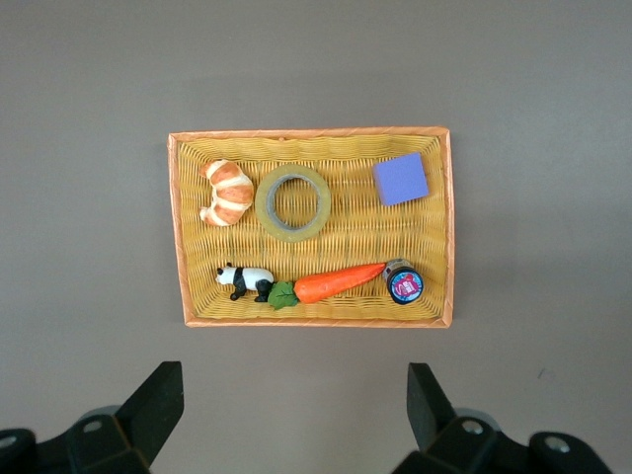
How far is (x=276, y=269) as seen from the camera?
612 millimetres

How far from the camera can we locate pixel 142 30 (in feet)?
1.901

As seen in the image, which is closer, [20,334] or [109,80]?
[109,80]

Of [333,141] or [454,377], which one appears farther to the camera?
[454,377]

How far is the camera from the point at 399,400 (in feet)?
2.064

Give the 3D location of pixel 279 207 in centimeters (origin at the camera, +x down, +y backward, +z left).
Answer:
(-5.2, -60.2, 6.1)

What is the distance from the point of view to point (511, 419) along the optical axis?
2.047 feet

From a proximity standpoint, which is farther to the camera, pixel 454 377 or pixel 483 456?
pixel 454 377

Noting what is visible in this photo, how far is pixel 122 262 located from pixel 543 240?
670 mm

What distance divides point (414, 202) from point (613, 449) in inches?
20.60

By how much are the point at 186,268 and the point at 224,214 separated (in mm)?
97

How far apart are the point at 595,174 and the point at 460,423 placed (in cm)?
61.6

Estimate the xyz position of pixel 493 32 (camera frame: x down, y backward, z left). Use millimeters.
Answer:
(-306, -554, -255)

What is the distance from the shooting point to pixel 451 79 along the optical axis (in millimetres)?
565

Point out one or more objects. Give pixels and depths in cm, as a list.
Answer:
- tape [263,204]: 55.2 cm

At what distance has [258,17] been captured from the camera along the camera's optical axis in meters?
0.569

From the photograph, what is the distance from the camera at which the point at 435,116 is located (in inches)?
22.55

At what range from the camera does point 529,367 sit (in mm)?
612
